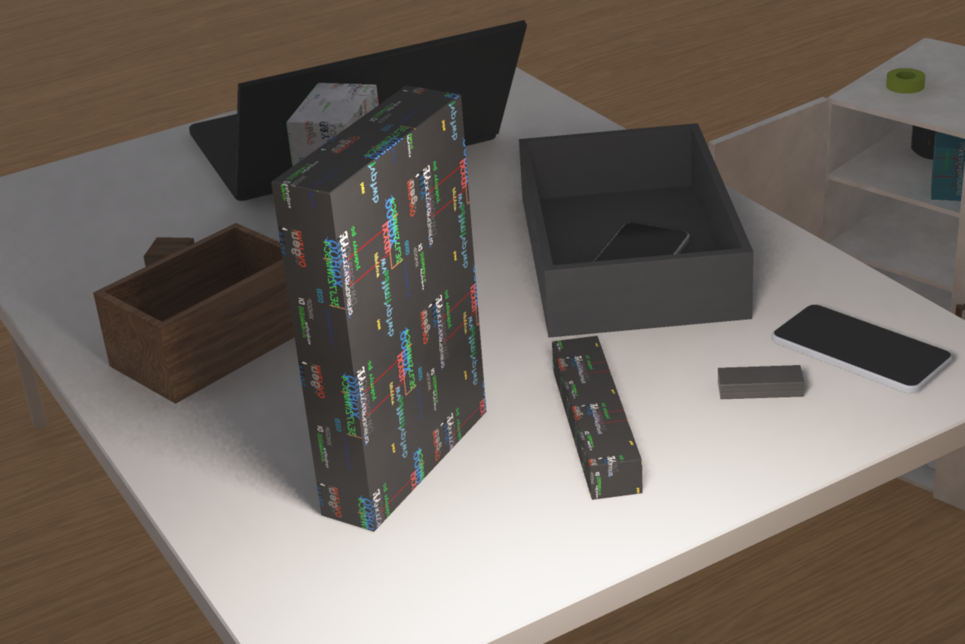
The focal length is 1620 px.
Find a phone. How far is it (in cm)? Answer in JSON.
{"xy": [863, 348], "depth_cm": 150.6}
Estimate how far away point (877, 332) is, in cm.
152.9
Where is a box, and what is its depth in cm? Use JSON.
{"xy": [596, 418], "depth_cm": 139.0}
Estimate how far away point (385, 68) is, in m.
1.763
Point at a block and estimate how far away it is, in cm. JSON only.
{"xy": [761, 381], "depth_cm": 145.6}
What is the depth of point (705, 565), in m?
1.311
